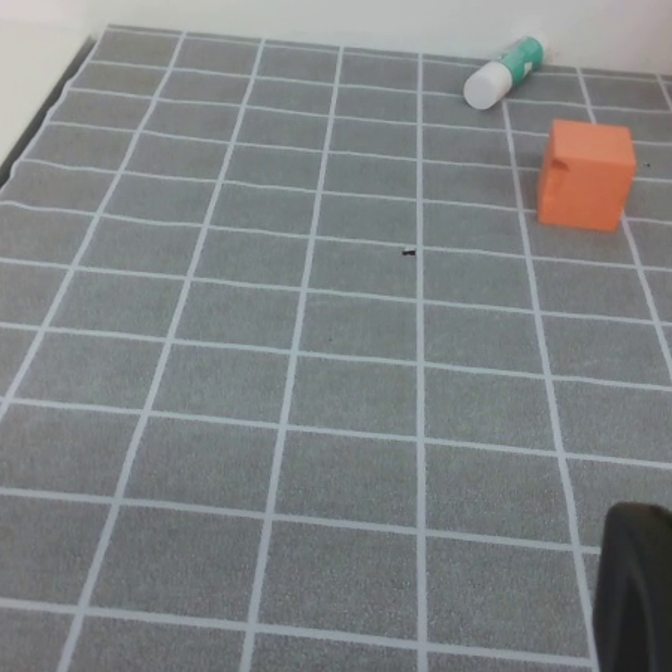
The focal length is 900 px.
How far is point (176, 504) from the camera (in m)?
0.29
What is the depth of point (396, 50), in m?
0.56
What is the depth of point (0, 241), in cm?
39.3
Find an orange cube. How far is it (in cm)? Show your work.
Location: (589, 168)
Endpoints: (581, 227), (593, 124)
Apparent size = sqrt((593 - 581)^2 + (227 - 124)^2) = 104 px
True size ≈ 4.8 cm
Depth = focal length * true size / apparent size = 900 * 4.8 / 104 = 41.5 cm
